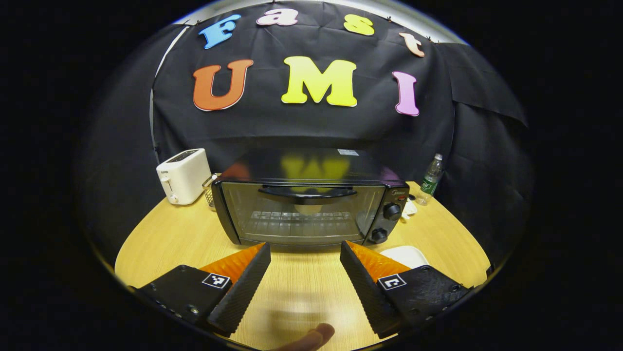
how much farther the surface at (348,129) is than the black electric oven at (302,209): 37.6 centimetres.
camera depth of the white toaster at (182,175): 35.4 centimetres.
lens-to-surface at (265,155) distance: 33.9 centimetres.
